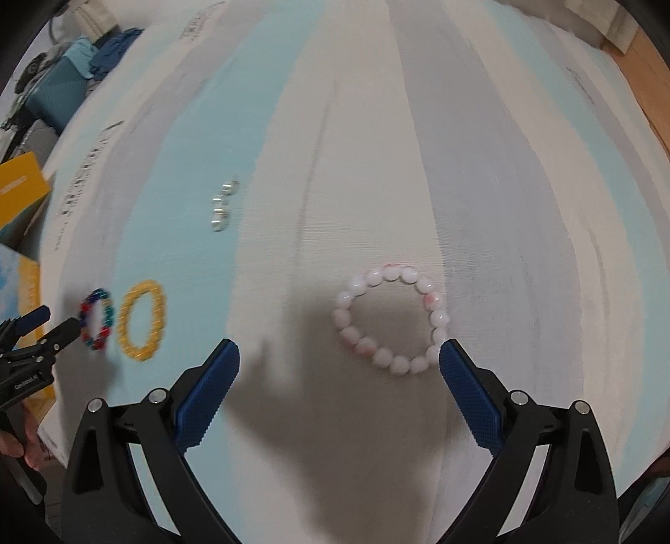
the point at 282,471 range from camera (centimeters):
14
direct distance the point at 244,119–the point at 303,260 (centimeters):
18
depth reading for the point at 244,119 (centimeters):
23
shallower of the point at 526,271 and the point at 143,187:
point at 526,271
the point at 282,471 → the point at 375,249 length (centimeters):
17
